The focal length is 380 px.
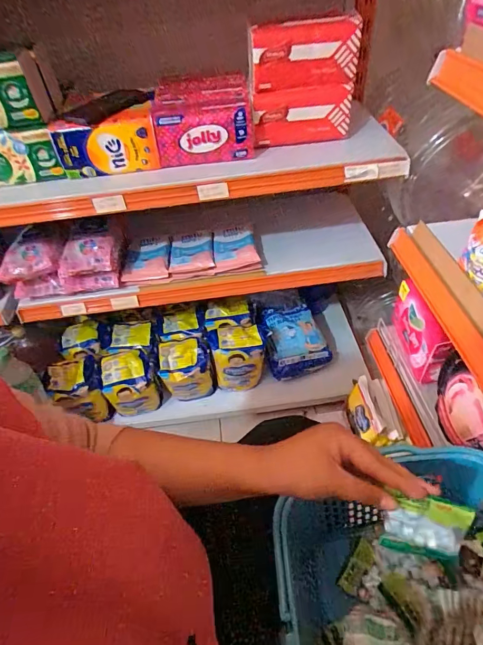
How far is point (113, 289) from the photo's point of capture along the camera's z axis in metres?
0.911

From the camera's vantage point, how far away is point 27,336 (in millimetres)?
1085

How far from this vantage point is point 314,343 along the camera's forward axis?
1.098 metres

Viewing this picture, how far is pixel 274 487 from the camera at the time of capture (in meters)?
0.359

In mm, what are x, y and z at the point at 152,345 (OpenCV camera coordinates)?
(-255, 65, 1087)

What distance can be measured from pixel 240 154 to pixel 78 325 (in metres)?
0.699

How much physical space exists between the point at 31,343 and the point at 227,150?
77.7 centimetres

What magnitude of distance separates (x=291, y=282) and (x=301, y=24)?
49.9 cm

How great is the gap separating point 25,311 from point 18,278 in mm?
100

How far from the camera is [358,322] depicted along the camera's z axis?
1.277 meters

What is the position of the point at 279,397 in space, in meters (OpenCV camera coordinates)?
(0.118, 0.231, 1.174)

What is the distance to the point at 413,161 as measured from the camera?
759 mm

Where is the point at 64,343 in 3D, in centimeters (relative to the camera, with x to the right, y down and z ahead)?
(-51.2, 6.2, 110.1)

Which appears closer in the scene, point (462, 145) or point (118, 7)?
point (118, 7)

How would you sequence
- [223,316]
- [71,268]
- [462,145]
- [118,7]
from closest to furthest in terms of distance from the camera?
[118,7] < [462,145] < [71,268] < [223,316]

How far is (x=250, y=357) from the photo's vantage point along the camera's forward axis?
3.361 ft

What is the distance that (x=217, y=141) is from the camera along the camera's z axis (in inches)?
29.06

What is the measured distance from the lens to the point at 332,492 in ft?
1.133

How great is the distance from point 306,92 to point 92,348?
833 mm

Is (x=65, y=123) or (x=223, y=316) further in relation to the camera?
(x=223, y=316)

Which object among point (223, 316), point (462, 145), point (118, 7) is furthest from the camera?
point (223, 316)

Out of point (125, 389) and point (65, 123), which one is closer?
point (65, 123)

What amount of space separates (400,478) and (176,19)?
752 mm
